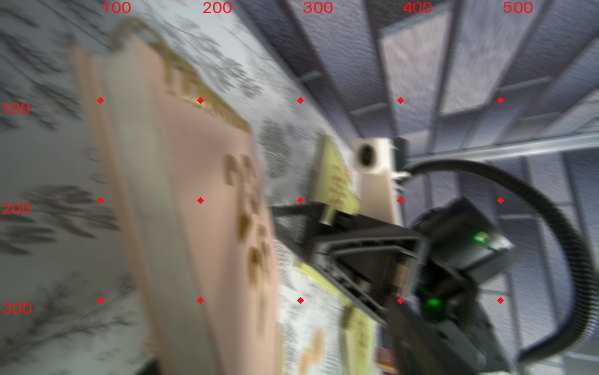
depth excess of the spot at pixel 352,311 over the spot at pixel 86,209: 30 cm
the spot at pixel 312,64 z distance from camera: 32 cm
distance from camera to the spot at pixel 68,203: 9 cm
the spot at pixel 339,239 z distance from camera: 13 cm
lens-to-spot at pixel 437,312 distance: 22 cm
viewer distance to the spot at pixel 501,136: 59 cm
